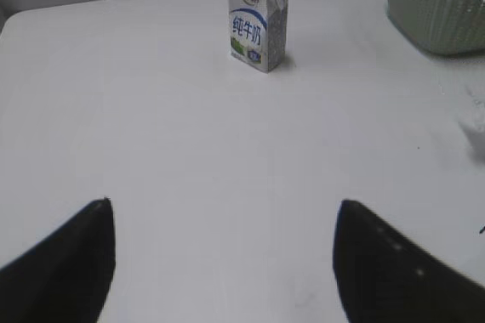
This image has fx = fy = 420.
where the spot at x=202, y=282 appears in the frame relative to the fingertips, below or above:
below
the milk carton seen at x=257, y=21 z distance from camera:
48.0 cm
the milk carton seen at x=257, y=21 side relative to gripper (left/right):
right
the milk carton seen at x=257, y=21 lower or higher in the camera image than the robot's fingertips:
higher
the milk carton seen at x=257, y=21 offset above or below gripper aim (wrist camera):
0.4 cm up
